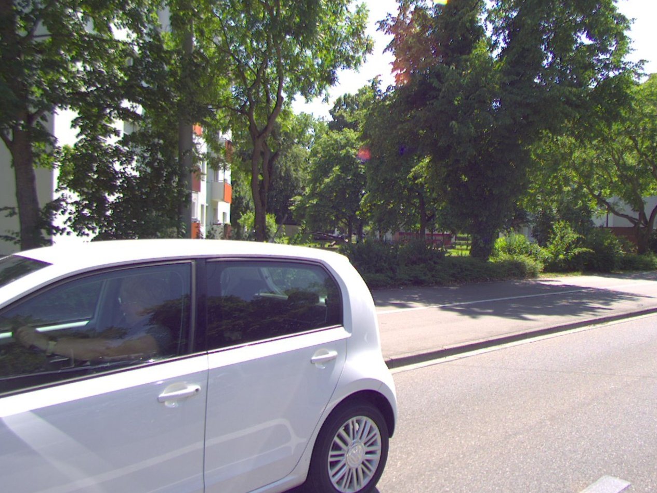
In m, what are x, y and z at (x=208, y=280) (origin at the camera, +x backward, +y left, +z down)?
(-2.77, 0.64, 0.17)

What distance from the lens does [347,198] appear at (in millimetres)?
51094

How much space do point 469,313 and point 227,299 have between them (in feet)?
21.2

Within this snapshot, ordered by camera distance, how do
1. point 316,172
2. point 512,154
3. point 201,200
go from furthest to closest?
point 316,172 → point 201,200 → point 512,154

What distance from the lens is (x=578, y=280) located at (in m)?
16.8

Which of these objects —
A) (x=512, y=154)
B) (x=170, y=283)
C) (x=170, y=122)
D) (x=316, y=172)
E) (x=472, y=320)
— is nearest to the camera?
(x=170, y=283)

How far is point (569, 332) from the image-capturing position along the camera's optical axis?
8478 mm

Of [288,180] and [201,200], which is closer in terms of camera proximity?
[201,200]

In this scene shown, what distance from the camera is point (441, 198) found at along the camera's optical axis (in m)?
20.2

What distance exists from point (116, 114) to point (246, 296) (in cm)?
793

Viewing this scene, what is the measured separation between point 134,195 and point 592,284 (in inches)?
515

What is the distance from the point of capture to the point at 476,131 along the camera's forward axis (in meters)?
14.0

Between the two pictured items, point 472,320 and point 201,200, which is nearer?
point 472,320

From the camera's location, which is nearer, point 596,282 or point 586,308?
point 586,308

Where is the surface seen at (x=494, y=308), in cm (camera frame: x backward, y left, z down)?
(-1027, -331, 118)

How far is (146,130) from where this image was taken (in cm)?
1180

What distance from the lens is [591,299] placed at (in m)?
12.1

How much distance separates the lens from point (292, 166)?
221 ft

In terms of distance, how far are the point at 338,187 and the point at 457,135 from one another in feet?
117

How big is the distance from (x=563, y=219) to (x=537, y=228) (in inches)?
93.3

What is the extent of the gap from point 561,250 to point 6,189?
19.3 meters

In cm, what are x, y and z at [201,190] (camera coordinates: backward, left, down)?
(-3060, 752, -322)

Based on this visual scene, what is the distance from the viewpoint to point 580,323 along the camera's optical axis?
9081 mm
